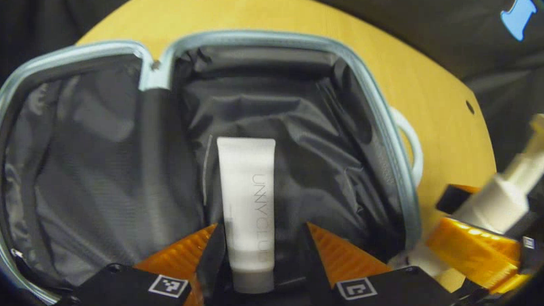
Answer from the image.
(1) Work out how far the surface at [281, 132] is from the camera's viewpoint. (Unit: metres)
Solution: 0.232 metres
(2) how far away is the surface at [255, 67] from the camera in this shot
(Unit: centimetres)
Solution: 21.6 centimetres
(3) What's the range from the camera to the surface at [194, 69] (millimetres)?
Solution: 200 millimetres
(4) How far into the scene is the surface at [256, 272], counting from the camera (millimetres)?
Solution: 149 millimetres
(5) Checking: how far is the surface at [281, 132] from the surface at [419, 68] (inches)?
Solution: 17.1 inches
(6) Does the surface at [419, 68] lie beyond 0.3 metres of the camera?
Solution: yes
